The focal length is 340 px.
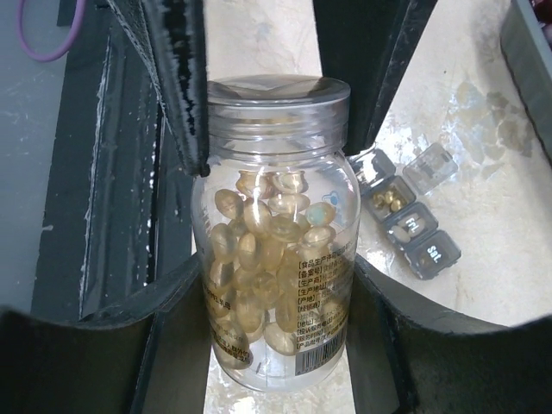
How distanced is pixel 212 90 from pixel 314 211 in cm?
3.9

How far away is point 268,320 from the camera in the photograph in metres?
0.096

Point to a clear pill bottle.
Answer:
(276, 198)

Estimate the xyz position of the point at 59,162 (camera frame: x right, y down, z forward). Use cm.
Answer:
(-23.0, -5.1, 34.5)

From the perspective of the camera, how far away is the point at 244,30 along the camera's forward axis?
0.363 m

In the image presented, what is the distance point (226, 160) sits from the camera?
0.084 m

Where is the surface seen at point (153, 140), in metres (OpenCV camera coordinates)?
(-0.132, -0.073, 0.344)

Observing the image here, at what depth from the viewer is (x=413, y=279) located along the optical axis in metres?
0.289

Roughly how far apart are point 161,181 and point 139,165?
1.12 inches

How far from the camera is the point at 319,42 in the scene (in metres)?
0.101

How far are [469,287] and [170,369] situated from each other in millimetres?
273

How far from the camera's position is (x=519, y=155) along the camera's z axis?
30.1 centimetres

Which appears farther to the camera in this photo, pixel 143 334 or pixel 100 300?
pixel 100 300

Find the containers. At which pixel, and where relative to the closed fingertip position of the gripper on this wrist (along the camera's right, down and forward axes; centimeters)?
[410, 215], offset (10.8, -1.5, 13.3)

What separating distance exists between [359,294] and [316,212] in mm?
34

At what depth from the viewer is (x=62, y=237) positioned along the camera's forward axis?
1.071ft

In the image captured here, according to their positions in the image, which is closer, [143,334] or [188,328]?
[143,334]

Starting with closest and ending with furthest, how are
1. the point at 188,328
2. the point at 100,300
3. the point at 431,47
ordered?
the point at 188,328, the point at 100,300, the point at 431,47

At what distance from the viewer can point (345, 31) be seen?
88 mm
